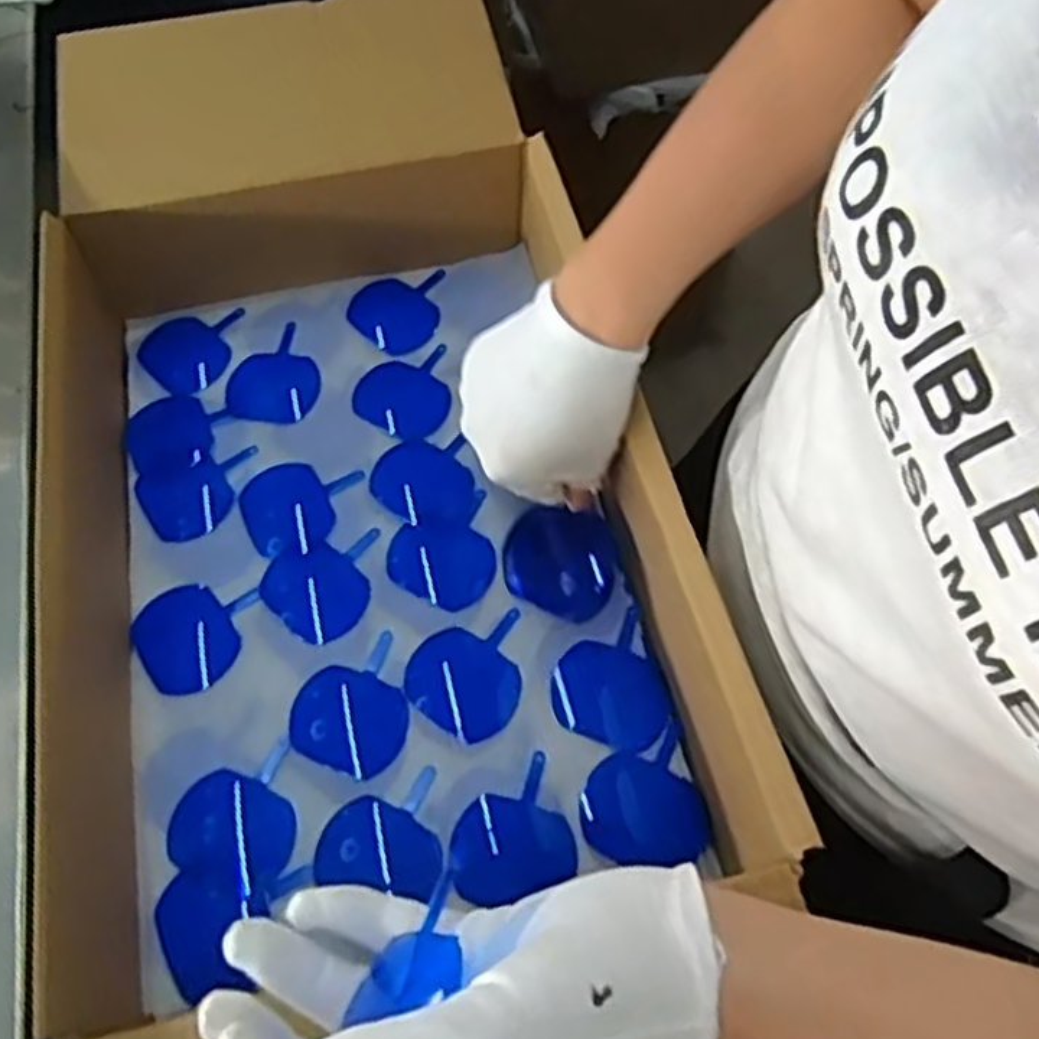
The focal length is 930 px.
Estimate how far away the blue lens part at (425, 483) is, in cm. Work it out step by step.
Edge pixels: (369, 490), (480, 490)
Physical span: about 6.5 cm
Apparent span = 480 - 369 = 111 px
Distance from the camera = focal length * physical span / apparent span = 930 * 6.5 / 111 = 54.5 cm
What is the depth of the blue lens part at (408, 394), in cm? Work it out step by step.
Edge pixels: (352, 396), (452, 396)
Physical span: about 6.3 cm
Apparent span = 452 - 352 = 100 px
Distance from the camera = focal length * physical span / apparent span = 930 * 6.3 / 100 = 58.6 cm
